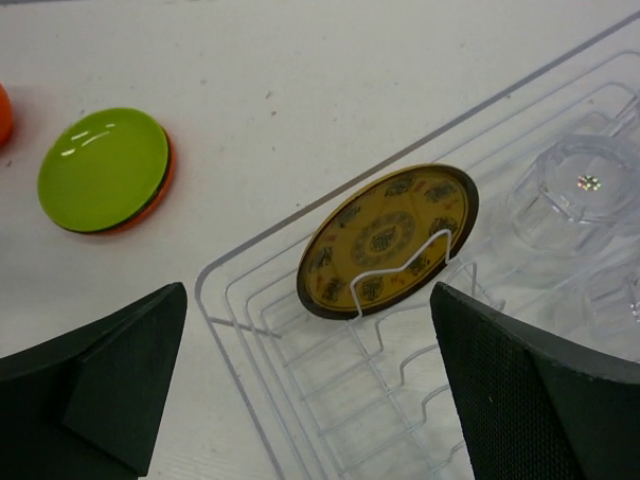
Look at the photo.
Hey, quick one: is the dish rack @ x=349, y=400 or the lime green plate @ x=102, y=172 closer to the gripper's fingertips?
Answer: The dish rack.
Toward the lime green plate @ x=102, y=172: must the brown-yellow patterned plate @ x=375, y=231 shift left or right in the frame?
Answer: Left.
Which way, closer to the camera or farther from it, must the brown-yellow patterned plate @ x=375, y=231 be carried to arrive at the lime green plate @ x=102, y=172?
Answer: Farther.
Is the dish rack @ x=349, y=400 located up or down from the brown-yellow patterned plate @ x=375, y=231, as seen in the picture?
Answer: Down.
